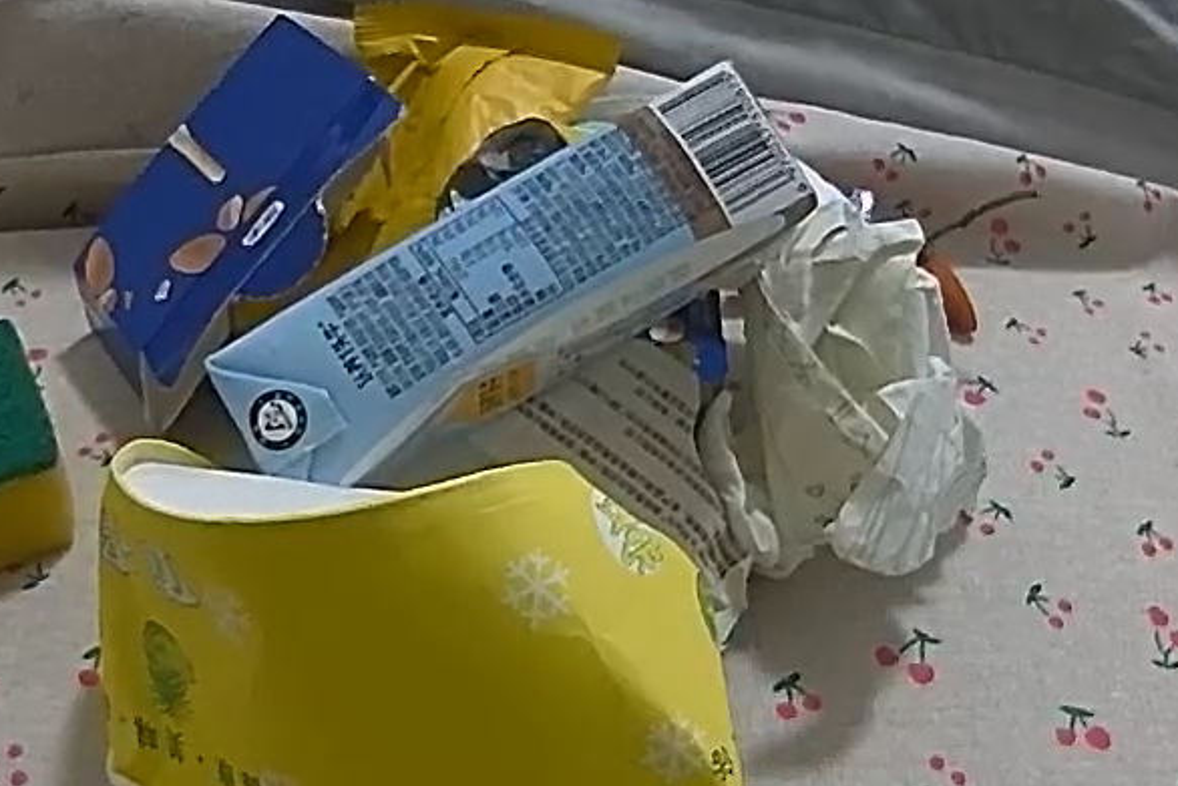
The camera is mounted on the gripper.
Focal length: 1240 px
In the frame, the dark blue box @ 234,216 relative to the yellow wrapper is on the left.
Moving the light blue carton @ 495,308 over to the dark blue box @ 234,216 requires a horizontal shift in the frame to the left.
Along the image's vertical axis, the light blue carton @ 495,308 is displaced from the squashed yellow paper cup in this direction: up.
